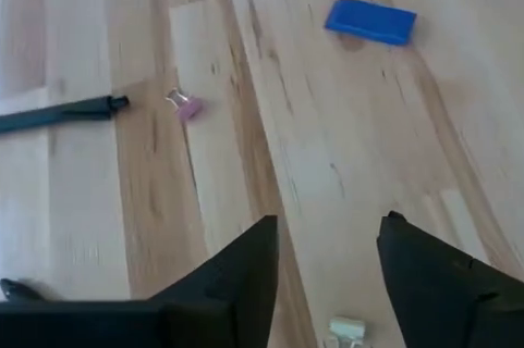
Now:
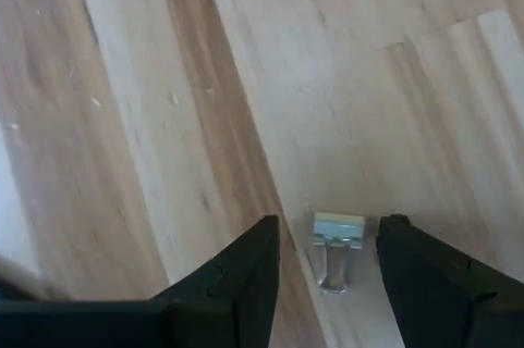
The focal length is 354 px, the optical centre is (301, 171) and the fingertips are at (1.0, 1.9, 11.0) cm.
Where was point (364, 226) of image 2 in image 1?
[364, 328]
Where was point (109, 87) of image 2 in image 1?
[200, 215]
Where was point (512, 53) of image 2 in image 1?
[463, 217]
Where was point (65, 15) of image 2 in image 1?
[178, 168]
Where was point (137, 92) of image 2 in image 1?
[218, 222]
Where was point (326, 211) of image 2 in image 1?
[339, 315]
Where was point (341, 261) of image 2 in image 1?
out of view
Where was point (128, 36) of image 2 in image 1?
[216, 184]
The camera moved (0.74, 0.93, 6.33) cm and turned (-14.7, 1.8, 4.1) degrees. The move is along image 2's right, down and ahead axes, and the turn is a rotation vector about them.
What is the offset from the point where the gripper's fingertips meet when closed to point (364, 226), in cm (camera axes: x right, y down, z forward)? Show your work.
Match in image 1: (364, 328)
Lens distortion: small
Corrected for the turn = (364, 328) rotated by (14.7, -1.8, -4.1) degrees = (356, 224)
Parallax in x = 356 - 364 = -8 px, too small to triangulate
Depth ≈ 11.0 cm
Right of the camera = (x - centre x) × depth / focal length = (364 - 301) × 11.0 / 354 = 2.0 cm
Down from the camera = (y - centre y) × depth / focal length = (226 - 171) × 11.0 / 354 = 1.7 cm
Offset = (right, down, depth) - fingertips = (2.0, 1.7, 11.0) - (1.0, 1.9, 11.0) = (1.0, -0.2, 0.0) cm
Would the fingertips close on that exact spot? yes
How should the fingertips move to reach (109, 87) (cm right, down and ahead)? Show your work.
Match in image 1: (200, 215)
Lens distortion: small
Corrected for the turn = (200, 215) rotated by (14.7, -1.8, -4.1) degrees = (188, 131)
Parallax in x = 188 - 109 = 79 px
Pixels from centre = 188 - 301 = -113 px
Depth = (focal length × move right - pixels from centre × move ahead) / parallax = (354 × 0.74 - (-113) × 6.33) / 79 = (261.96 - (-715.29)) / 79 = 977.25 / 79 = 12.4 cm
Right of the camera = (x - centre x) × depth / focal length = (109 - 301) × 12.4 / 354 = -6.7 cm
Down from the camera = (y - centre y) × depth / focal length = (87 - 171) × 12.4 / 354 = -2.9 cm
Offset = (right, down, depth) - fingertips = (-6.7, -2.9, 12.4) - (1.0, 1.9, 11.0) = (-7.7, -4.8, 1.4) cm
Would the fingertips close on that exact spot? no
